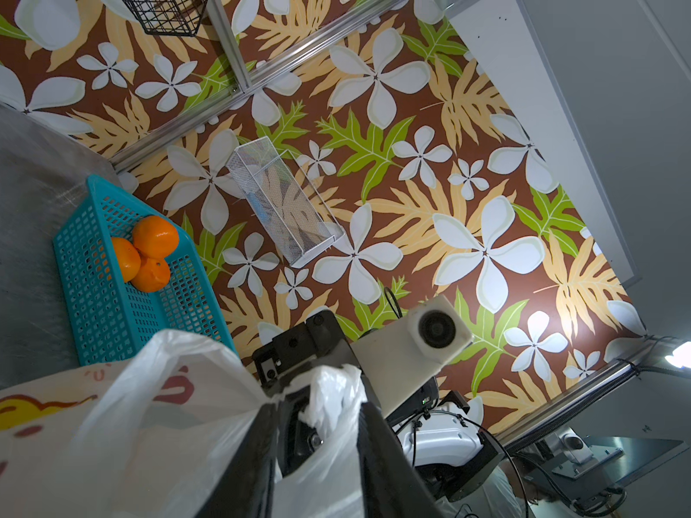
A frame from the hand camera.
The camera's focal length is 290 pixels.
the teal basket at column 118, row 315 distance from fingertips ... 13.6 inches
